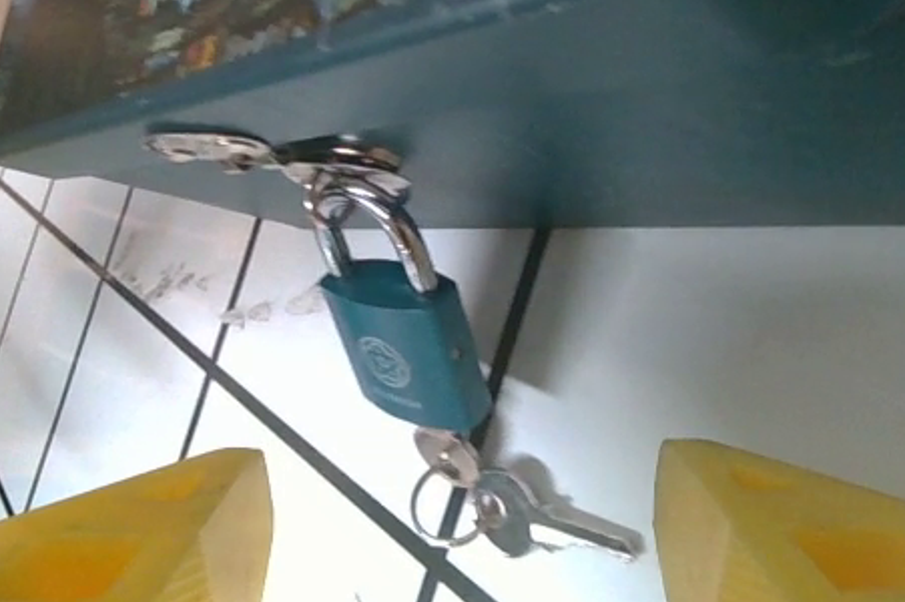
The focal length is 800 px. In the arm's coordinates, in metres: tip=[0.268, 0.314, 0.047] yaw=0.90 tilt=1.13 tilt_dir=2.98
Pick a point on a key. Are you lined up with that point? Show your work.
Key: at (514, 520)
Going straight down, the gripper lands at: (637, 499)
Offset right in the picture ≈ -0.024 m
Offset up in the picture ≈ -0.002 m
Picture right, in the arm's axes = (cos(yaw), sin(yaw)) = (cos(0.90), sin(0.90)) = (0.622, 0.783)
Picture up, in the arm's axes = (-sin(yaw), cos(yaw)) = (-0.783, 0.622)
Move = offset right · picture right + offset up · picture up = -0.024 · (0.622, 0.783) + (-0.002) · (-0.783, 0.622) = (-0.013, -0.020) m
Goal = tip + move = (0.268, 0.314) + (-0.013, -0.020) = (0.255, 0.294) m
Distance to move = √((-0.013)² + (-0.020)²) = 0.024 m
Lined up (within 0.02 m)? 0.024 ≥ 0.02, so no
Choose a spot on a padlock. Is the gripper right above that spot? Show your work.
Padlock: at (398, 314)
Going straight down, the gripper lands at: (637, 499)
Offset right in the picture ≈ -0.016 m
Offset up in the picture ≈ 0.025 m
Picture right, in the arm's axes = (cos(yaw), sin(yaw)) = (cos(0.90), sin(0.90)) = (0.622, 0.783)
Picture up, in the arm's axes = (-sin(yaw), cos(yaw)) = (-0.783, 0.622)
Move = offset right · picture right + offset up · picture up = -0.016 · (0.622, 0.783) + 0.025 · (-0.783, 0.622) = (-0.030, 0.003) m
Goal = tip + move = (0.268, 0.314) + (-0.030, 0.003) = (0.238, 0.317) m
Distance to move = √((-0.030)² + 0.003²) = 0.030 m
Lined up (within 0.02 m)? 0.030 ≥ 0.02, so no
